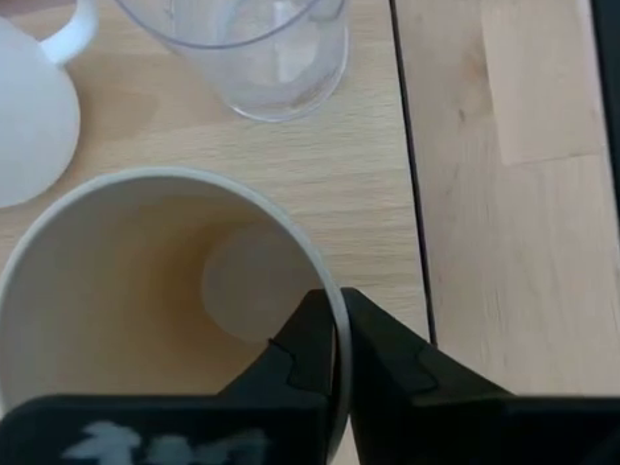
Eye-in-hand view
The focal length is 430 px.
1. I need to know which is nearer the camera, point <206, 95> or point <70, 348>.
point <70, 348>
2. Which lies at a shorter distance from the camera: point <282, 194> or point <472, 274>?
point <282, 194>
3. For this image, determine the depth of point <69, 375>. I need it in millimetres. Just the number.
106
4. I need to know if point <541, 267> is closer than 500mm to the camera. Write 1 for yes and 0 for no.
1
